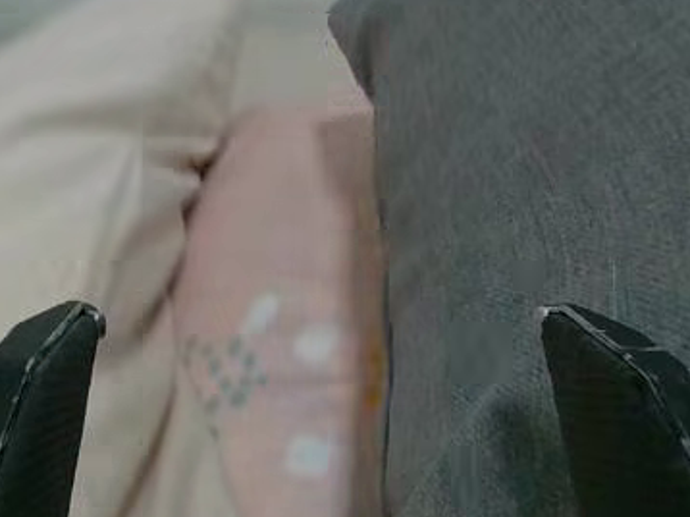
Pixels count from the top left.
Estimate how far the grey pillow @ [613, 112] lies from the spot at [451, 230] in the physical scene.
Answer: ~0.05 m
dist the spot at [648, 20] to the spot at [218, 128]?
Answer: ~0.35 m
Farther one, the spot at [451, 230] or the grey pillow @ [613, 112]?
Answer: the spot at [451, 230]
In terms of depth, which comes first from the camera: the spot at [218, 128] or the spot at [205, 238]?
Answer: the spot at [205, 238]
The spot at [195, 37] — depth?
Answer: ~0.47 m
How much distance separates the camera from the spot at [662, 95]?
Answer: ~0.16 m
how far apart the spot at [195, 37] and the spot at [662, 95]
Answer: ~0.36 m
